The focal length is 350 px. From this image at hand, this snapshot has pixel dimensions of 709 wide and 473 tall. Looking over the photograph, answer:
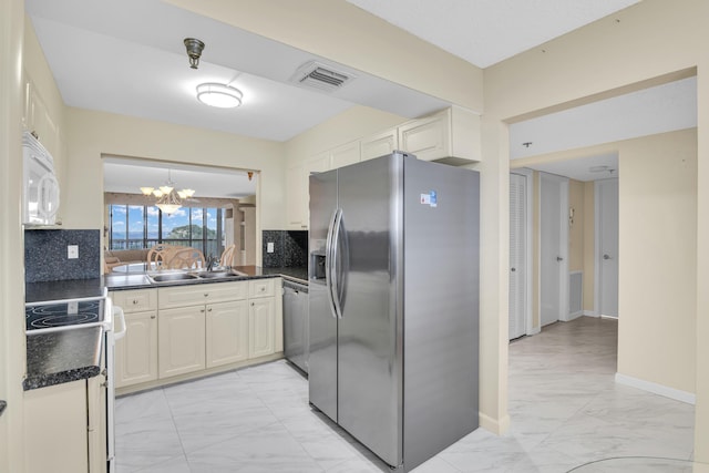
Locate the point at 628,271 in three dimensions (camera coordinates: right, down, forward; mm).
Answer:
(2498, 323, 3211)

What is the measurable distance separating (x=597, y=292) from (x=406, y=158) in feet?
18.0

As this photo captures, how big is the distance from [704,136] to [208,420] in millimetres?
3228

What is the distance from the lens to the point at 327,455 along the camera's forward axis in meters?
2.12

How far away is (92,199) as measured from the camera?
3145 millimetres

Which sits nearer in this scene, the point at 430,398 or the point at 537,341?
the point at 430,398

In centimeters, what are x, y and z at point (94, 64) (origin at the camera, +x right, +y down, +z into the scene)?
(-172, -114, 234)

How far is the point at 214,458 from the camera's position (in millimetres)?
2100

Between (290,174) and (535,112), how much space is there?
2.73m

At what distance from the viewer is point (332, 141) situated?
3.41 metres

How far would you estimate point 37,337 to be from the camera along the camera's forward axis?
58.0 inches

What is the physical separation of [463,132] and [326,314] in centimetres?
152

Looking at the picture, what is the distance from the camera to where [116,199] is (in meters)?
9.09

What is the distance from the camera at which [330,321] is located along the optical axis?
239 cm

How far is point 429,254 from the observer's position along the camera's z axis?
206 cm

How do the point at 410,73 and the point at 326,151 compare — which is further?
the point at 326,151

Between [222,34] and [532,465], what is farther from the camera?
[532,465]

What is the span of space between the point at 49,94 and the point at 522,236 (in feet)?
16.1

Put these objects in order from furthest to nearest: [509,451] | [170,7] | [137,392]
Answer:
[137,392] → [509,451] → [170,7]

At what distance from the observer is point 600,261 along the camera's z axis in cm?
573

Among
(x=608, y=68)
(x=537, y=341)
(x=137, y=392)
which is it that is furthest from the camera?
(x=537, y=341)

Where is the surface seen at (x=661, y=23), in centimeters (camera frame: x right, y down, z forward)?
(143, -99, 164)

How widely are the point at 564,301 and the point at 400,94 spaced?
15.9 feet
